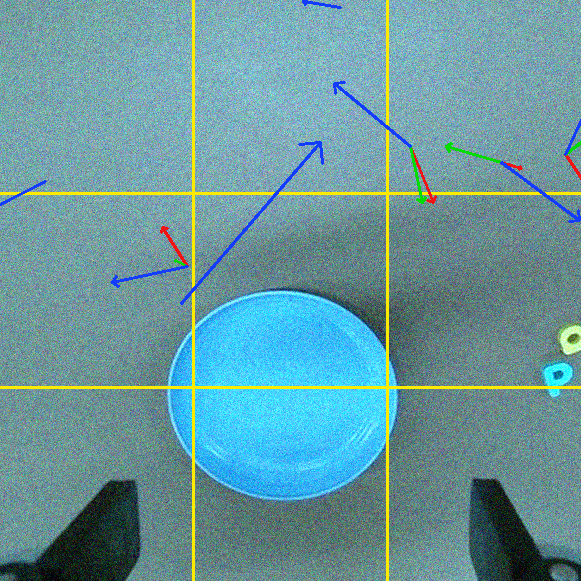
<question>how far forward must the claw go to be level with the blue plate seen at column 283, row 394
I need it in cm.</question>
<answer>34</answer>
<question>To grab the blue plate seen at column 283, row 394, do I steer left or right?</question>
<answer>left</answer>
